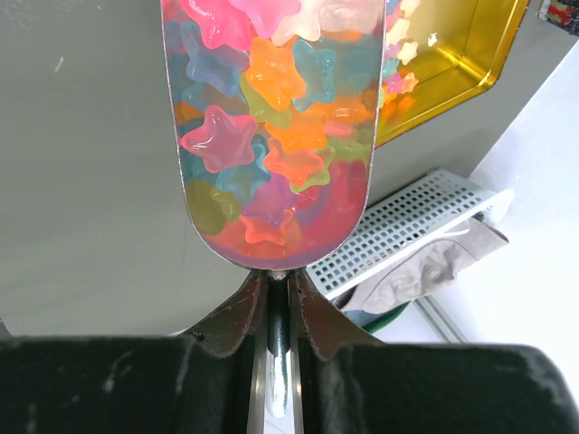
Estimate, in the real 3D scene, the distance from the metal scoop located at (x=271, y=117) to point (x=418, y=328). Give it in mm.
Around 730 mm.

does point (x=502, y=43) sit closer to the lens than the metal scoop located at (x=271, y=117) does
No.

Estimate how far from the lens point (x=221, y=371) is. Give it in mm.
Around 38 mm.

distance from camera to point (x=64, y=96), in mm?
Around 228 mm.

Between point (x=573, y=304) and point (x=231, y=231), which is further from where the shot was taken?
Point (x=573, y=304).

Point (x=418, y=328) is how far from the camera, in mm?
Around 731 mm.

